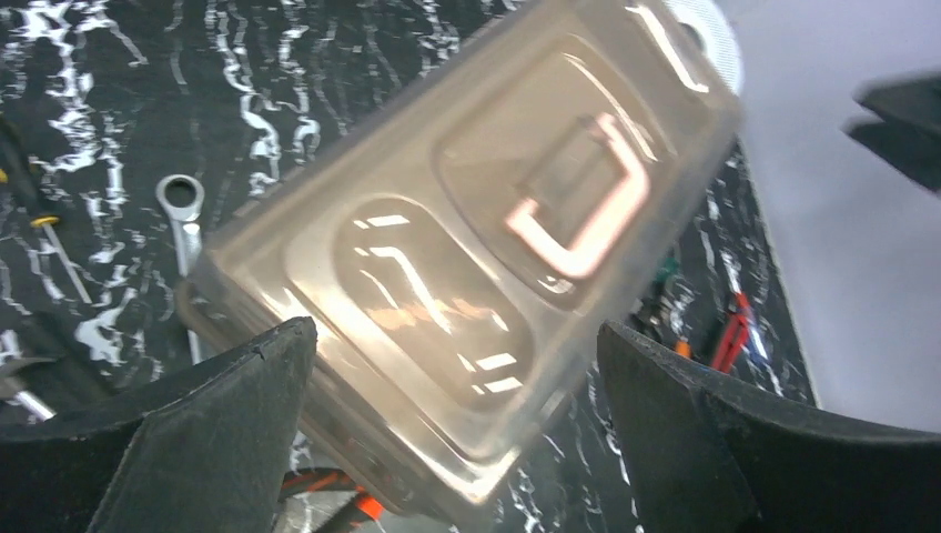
Question: Is the wrench located at (x=181, y=213) less than 50cm from where the fingers end? Write 1 for yes and 0 for no.
Answer: 1

Question: Can you tell me the distance from the gripper's fingers to the thin screwdriver located at (x=33, y=197)? (Unit: cm)
Answer: 38.1

Question: Estimate the distance from the fingertips to the toolbox located at (x=468, y=233). (Unit: cm)
Answer: 12.2

